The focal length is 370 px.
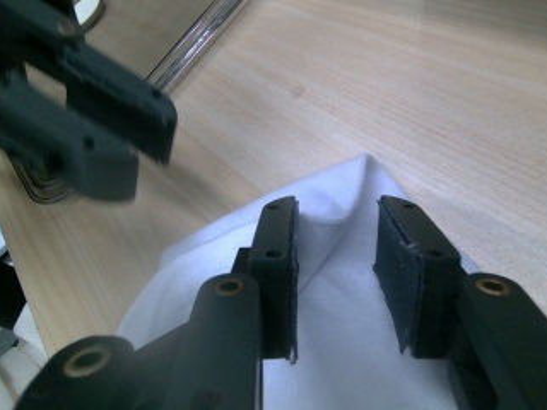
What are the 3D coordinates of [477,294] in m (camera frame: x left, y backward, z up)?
(-0.035, -0.061, -0.016)

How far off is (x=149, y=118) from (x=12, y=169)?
17.3cm

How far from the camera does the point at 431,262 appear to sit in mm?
66

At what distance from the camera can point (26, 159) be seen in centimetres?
10.9

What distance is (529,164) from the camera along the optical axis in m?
0.10

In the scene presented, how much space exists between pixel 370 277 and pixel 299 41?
0.12 m

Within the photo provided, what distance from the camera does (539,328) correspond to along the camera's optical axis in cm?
5.3

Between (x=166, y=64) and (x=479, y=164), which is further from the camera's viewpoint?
(x=166, y=64)

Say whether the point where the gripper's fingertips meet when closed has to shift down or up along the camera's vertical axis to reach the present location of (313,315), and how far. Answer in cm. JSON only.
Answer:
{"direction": "down", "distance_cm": 2.6}

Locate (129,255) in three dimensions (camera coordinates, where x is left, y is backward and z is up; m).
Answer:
(0.061, -0.164, -0.022)

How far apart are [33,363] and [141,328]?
216mm

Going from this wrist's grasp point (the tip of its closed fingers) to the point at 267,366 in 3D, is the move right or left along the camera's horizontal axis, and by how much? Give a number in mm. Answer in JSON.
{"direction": "left", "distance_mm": 20}

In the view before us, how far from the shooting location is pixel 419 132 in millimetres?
122

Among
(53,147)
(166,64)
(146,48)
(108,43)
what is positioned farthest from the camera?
(108,43)

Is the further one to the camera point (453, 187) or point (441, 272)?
point (453, 187)

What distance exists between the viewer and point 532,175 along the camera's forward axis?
99mm

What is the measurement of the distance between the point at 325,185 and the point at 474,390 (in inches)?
2.78

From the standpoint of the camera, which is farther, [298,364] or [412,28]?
[412,28]

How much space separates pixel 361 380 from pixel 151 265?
0.312ft

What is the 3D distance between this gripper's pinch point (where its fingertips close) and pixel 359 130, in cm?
4.3

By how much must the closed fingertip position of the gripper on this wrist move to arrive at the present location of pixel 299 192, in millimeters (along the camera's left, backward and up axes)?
(9, -13, 10)

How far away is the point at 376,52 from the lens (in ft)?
0.48

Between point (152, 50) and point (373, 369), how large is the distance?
207 mm

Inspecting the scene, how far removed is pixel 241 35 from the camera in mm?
192

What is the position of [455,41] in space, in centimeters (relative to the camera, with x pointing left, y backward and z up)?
(-6.7, -12.9, 6.0)

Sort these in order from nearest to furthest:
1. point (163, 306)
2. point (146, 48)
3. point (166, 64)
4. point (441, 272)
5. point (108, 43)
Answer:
point (441, 272)
point (163, 306)
point (166, 64)
point (146, 48)
point (108, 43)

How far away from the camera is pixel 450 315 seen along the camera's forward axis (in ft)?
0.22
